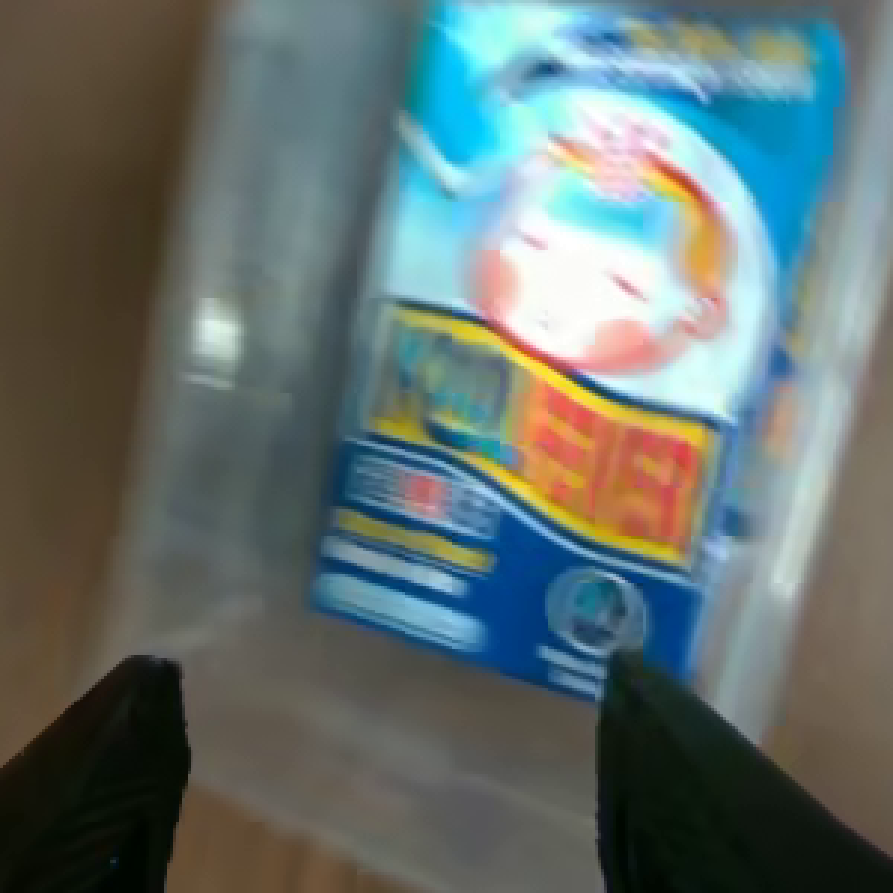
Which side edge, left or right, would the blue pack leave the frame through if it took the longest horizontal path out?
left
Which way, left or right, should you tell someone standing in front of the camera and facing it to turn so the blue pack is straight ahead?
left
